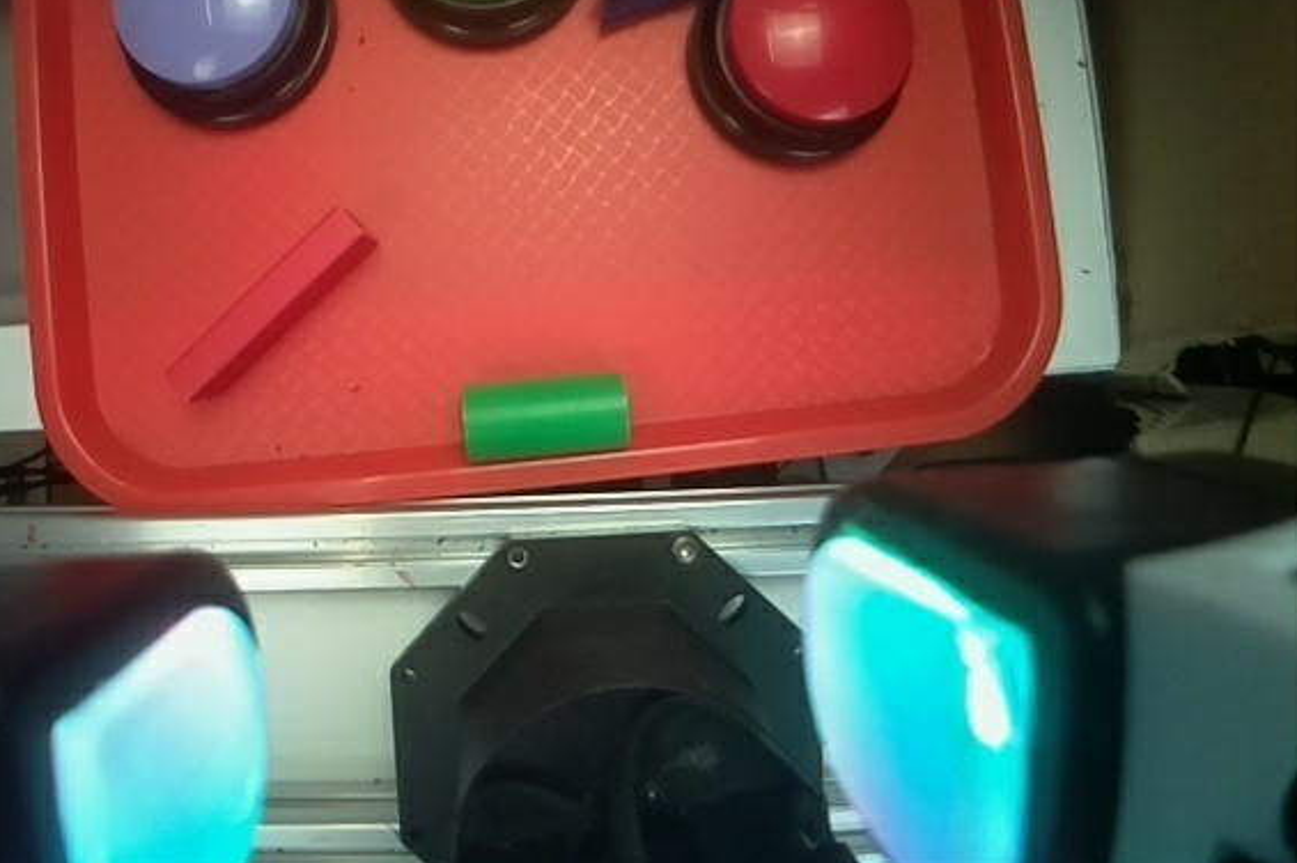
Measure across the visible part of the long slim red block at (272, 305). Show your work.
Real span ≈ 9.0 cm
Endpoints: (181, 391), (359, 224)
Apparent span = √((359 − 181)² + (391 − 224)²) = 244 px
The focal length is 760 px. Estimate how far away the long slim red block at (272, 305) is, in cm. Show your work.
Depth = focal length × real span / apparent span = 760 × 9.0 / 244 = 28.0 cm
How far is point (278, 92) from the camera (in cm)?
29.2
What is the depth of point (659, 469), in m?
0.28
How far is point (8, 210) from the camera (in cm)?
30.0
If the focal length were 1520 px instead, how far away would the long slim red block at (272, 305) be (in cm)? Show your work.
Depth = focal length × real span / apparent span = 1520 × 9.0 / 244 = 56.1 cm
